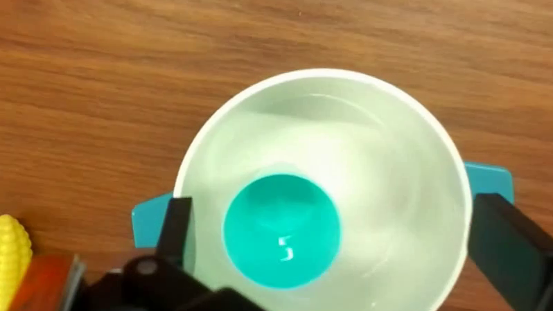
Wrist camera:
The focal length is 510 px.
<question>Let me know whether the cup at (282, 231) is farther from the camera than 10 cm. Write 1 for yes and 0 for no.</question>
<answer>1</answer>
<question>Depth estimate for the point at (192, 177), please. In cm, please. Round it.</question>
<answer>24 cm.</answer>
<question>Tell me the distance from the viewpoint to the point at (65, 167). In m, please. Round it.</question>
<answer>0.28 m.</answer>
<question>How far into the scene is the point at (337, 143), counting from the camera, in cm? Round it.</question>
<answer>28 cm.</answer>
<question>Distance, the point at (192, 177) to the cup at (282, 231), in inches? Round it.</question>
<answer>2 in.</answer>
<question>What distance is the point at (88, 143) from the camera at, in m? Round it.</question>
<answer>0.28 m.</answer>
